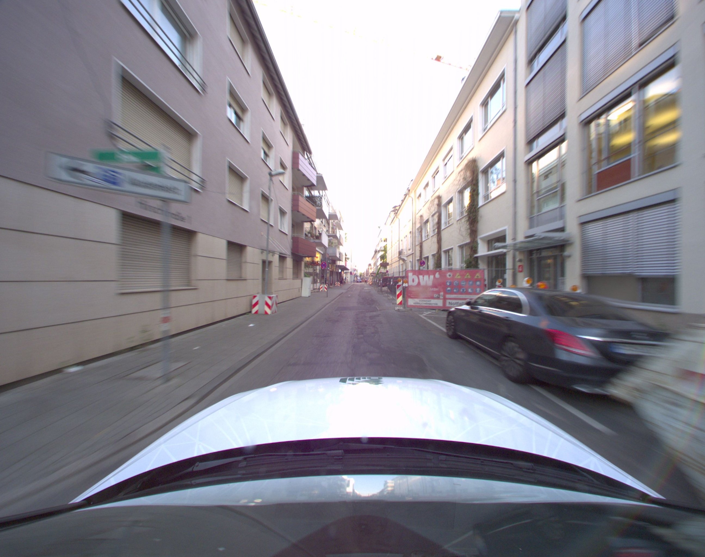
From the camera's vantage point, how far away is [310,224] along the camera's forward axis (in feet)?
81.2

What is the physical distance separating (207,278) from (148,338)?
102 inches

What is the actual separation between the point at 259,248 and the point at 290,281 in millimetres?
5550

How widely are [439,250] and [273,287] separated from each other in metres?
15.1

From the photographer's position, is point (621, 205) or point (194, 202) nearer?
point (194, 202)

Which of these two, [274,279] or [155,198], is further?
[274,279]

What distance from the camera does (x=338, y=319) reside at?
10.3 m

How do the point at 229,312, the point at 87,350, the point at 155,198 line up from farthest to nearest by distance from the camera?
1. the point at 229,312
2. the point at 87,350
3. the point at 155,198

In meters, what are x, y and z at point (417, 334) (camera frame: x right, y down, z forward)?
(1.65, 1.57, 7.32)

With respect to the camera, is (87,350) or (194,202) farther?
(87,350)

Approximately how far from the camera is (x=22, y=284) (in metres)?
3.60

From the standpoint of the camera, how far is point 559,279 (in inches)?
370

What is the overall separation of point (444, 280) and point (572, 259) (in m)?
4.64

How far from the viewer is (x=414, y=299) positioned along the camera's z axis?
41.1 ft

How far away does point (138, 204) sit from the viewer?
5.50 m

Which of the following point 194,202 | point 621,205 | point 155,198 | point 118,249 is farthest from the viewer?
point 621,205

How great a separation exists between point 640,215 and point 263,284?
14127mm

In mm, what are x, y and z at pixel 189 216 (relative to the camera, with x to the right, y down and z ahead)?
(-4507, -1588, 7081)

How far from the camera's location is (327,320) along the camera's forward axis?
10.3 m

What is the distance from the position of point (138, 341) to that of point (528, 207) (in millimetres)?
13772

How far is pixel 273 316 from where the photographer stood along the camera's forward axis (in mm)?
10467

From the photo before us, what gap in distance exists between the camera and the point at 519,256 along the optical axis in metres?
11.6

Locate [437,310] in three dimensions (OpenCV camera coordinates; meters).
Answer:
(3.74, 1.56, 12.37)
